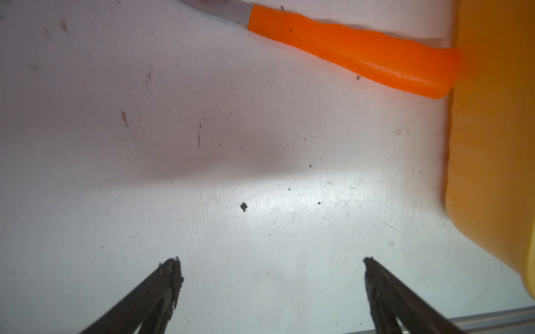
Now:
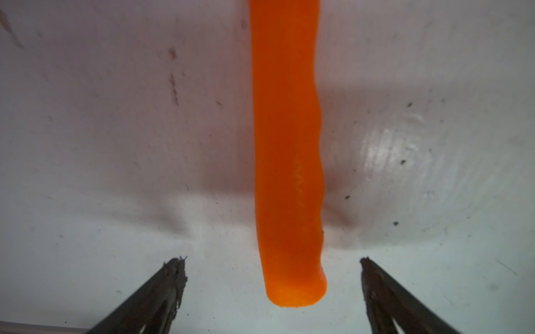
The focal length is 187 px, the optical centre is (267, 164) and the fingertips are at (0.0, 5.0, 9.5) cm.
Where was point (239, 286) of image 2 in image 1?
[231, 276]
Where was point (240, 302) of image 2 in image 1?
[232, 295]
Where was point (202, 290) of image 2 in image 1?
[203, 286]
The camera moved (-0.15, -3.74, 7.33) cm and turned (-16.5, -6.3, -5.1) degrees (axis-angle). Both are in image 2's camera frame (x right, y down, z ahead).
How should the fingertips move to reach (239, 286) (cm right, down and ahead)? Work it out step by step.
Match in image 1: (231, 276)
Lens distortion: small
Corrected for the turn = (231, 276) rotated by (16.5, 6.3, 5.1) degrees = (249, 209)
Shift in y = 209 − 286 = -77 px
Pixels from centre = 209 − 164 = 45 px
Depth = (focal length × move down − pixels from centre × move ahead) / shift = (187 × (-3.74) − 45 × 7.33) / (-77) = (-699.38 − 329.85) / (-77) = -1029.23 / (-77) = 13.4 cm
Right of the camera ≈ -2.0 cm
Down from the camera ≈ 8.2 cm
Offset = (right, down, depth) − fingertips = (-2.0, 8.2, 13.4) − (0.0, 5.0, 9.5) = (-2.0, 3.2, 3.9) cm
Would closing now pinch that exact spot? no
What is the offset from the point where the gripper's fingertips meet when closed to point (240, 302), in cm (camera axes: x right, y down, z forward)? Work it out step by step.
Match in image 1: (232, 295)
Lens distortion: small
Corrected for the turn = (232, 295) rotated by (16.5, 6.3, 5.1) degrees = (249, 223)
Shift in y = 223 − 302 = -79 px
Pixels from centre = 223 − 164 = 59 px
Depth = (focal length × move down − pixels from centre × move ahead) / shift = (187 × (-3.74) − 59 × 7.33) / (-79) = (-699.38 − 432.47) / (-79) = -1131.85 / (-79) = 14.3 cm
Right of the camera ≈ -2.1 cm
Down from the camera ≈ 9.9 cm
Offset = (right, down, depth) − fingertips = (-2.1, 9.9, 14.3) − (0.0, 5.0, 9.5) = (-2.1, 4.9, 4.8) cm
Would closing now pinch that exact spot? no
